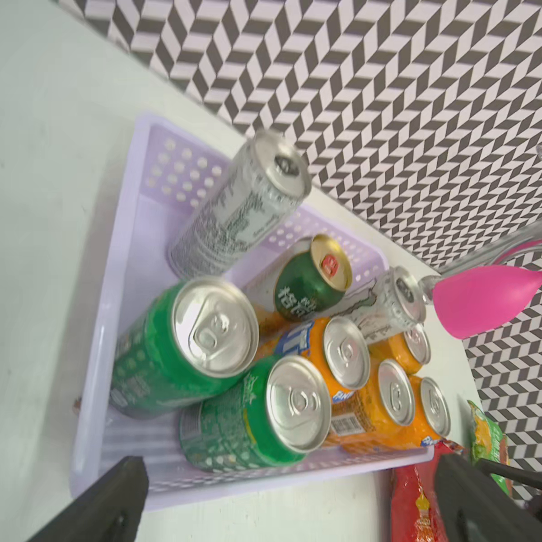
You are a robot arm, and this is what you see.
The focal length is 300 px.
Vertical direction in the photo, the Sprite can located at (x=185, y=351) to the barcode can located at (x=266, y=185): up.
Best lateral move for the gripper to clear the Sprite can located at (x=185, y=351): right.
